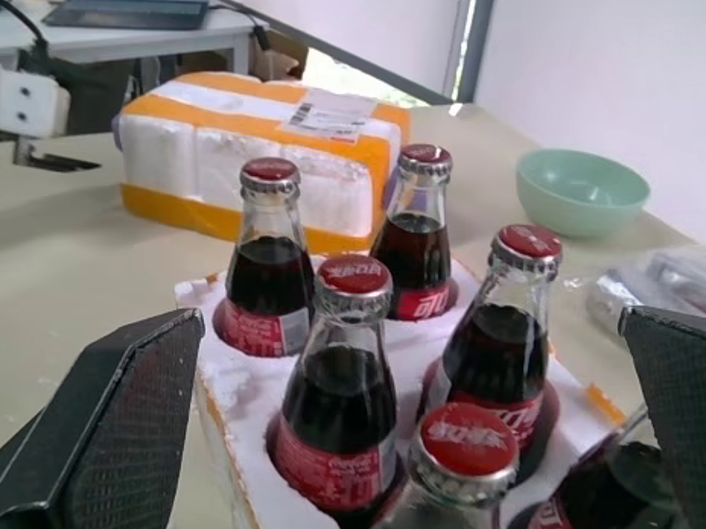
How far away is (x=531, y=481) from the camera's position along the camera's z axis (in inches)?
10.31

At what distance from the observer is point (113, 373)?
6.9cm

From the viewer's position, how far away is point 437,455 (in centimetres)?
15.1

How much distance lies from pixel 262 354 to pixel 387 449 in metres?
0.092

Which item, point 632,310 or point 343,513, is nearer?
point 632,310

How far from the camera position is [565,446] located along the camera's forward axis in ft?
0.847

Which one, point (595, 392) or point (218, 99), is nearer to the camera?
point (595, 392)

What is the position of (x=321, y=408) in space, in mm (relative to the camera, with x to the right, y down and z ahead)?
(-12, 55, 226)

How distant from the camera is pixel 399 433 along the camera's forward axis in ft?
0.904

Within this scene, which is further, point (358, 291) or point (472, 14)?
point (472, 14)

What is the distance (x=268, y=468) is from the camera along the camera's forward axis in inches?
9.34

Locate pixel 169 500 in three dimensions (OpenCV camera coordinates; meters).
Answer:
(-0.025, 0.033, 0.080)

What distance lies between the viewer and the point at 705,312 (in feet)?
1.468

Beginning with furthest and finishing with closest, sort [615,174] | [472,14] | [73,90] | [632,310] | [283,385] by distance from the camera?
[472,14] → [615,174] → [73,90] → [283,385] → [632,310]

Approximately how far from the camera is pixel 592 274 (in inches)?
21.85

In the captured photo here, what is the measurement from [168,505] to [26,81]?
46.4cm

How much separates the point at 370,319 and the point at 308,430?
5.4cm

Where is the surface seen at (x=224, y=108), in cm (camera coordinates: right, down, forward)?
(-11.7, -14.2, 55.0)

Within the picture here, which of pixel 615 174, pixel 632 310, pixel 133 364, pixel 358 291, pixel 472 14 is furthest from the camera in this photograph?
pixel 472 14

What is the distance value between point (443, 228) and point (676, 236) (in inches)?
16.33

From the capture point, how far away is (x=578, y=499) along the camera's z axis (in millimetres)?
208

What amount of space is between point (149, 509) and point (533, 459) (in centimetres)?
22.8

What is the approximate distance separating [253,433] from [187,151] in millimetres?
325
